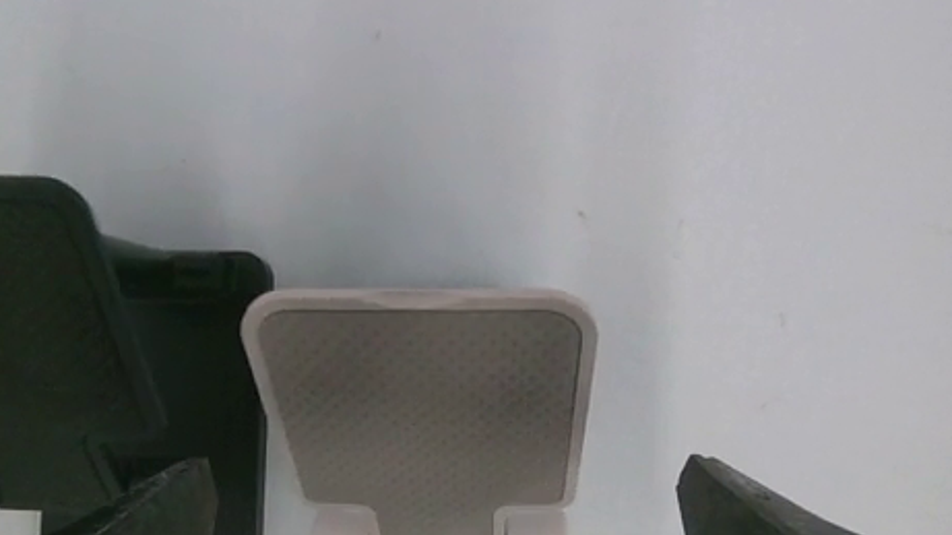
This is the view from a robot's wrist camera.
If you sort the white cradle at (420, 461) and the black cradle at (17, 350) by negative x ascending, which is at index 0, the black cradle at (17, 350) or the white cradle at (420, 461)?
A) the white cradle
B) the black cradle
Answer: A) the white cradle
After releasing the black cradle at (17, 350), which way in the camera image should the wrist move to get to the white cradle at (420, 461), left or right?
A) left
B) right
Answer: B) right
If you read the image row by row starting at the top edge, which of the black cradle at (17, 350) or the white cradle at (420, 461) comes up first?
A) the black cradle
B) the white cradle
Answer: A) the black cradle
